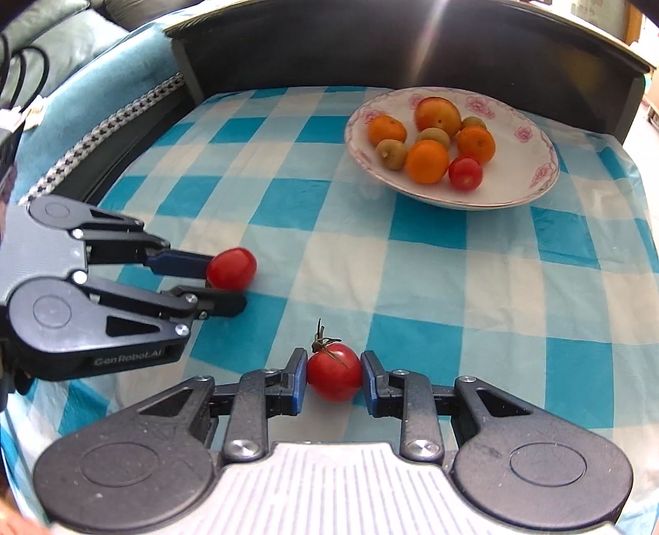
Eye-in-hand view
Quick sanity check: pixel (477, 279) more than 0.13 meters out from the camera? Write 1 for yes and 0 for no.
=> 1
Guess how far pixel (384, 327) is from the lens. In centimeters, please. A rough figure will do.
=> 18 centimeters
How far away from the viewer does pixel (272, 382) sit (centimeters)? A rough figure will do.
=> 10 centimeters
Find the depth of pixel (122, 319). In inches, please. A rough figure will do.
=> 4 inches
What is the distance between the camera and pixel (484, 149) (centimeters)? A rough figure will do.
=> 21 centimeters
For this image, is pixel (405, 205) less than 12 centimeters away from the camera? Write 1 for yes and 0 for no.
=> 0
